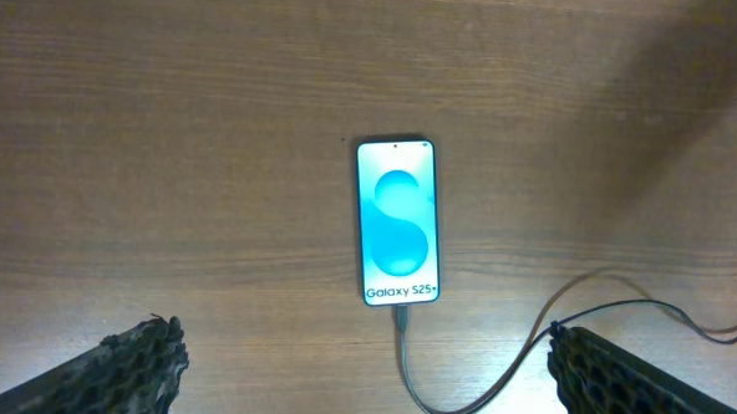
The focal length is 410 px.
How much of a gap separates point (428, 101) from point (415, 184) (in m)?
0.08

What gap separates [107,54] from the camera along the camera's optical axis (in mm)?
361

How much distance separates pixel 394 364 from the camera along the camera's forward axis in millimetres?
409

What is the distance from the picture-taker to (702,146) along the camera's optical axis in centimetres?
42.5

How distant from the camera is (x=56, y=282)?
1.218 ft

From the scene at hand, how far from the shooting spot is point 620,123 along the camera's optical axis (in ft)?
1.36

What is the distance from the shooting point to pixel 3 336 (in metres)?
0.37

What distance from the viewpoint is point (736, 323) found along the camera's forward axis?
44.4cm

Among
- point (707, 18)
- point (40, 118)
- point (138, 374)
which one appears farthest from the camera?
point (707, 18)

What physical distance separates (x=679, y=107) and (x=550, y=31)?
0.16 meters

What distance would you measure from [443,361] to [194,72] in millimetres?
370

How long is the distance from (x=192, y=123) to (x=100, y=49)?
0.10 metres

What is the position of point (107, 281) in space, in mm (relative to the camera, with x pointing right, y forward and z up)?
(-241, 376, -69)

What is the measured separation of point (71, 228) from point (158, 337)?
0.36 metres

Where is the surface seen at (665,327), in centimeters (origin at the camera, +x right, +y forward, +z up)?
(32.7, 43.6, -13.3)

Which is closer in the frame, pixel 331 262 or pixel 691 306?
pixel 331 262

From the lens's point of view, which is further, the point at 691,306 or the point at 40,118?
the point at 691,306

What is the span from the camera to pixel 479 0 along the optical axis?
0.39 metres

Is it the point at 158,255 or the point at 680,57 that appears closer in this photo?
the point at 158,255

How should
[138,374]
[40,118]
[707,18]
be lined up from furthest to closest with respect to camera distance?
[707,18] > [40,118] > [138,374]

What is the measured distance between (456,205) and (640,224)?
0.20m

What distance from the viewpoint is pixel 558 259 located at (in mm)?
418

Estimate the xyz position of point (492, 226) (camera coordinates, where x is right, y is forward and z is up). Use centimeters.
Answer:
(12.6, 40.8, -2.0)
